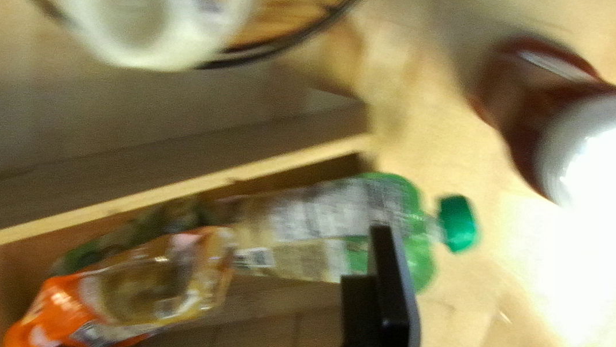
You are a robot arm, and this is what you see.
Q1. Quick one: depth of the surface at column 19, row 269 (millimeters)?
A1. Relative to the camera, the surface at column 19, row 269 sits at a depth of 428 mm.

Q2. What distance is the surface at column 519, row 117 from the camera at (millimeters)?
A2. The estimated depth of the surface at column 519, row 117 from the camera is 269 mm.

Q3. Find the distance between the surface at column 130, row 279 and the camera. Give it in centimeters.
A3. Along the camera's viewing axis, the surface at column 130, row 279 is 35.3 cm out.

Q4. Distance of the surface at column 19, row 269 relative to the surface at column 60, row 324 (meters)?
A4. Taking depth into account, the surface at column 60, row 324 and the surface at column 19, row 269 are 0.076 m apart.

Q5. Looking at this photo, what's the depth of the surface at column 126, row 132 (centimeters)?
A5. From the viewpoint of this photo, the surface at column 126, row 132 is 39.9 cm away.

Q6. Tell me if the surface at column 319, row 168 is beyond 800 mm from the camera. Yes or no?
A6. No

